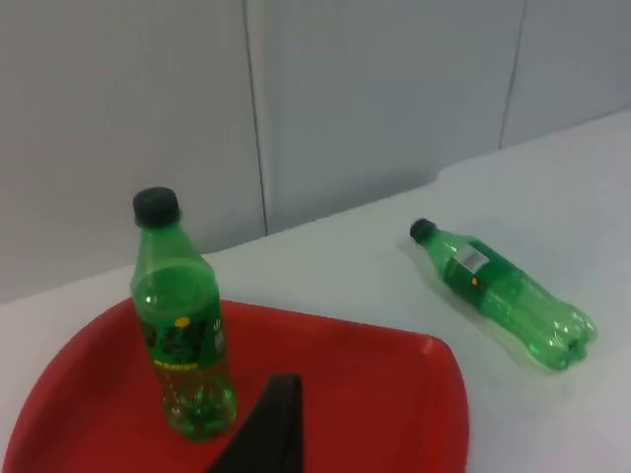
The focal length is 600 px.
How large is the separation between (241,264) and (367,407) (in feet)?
0.840

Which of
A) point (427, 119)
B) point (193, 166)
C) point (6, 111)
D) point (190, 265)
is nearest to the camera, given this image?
point (190, 265)

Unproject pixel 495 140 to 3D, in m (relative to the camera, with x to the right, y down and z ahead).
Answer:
(0.268, -0.164, 0.927)

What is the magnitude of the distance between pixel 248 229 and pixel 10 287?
0.936 feet

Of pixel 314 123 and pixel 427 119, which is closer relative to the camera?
pixel 314 123

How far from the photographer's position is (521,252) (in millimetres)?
740

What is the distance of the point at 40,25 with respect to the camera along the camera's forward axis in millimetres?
548

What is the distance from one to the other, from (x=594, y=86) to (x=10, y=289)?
889mm

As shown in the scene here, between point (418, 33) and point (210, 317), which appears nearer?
point (210, 317)

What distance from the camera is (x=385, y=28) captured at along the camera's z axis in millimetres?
719

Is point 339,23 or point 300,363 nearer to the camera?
point 300,363

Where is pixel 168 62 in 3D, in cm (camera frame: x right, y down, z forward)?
(-15.5, -18.9, 62.3)

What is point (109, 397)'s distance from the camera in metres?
0.572

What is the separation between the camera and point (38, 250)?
0.677 meters

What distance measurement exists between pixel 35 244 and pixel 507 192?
607 mm

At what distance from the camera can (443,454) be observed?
497 millimetres

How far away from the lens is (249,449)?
8.7 cm

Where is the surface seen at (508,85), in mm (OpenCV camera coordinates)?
(270, -233, 872)

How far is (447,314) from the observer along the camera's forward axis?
65.5 centimetres

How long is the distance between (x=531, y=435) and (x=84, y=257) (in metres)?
0.514

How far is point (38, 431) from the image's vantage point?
52.9 centimetres

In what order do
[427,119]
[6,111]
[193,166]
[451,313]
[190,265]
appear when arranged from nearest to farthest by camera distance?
1. [190,265]
2. [6,111]
3. [451,313]
4. [193,166]
5. [427,119]

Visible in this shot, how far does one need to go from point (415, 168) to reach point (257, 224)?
25.0 cm
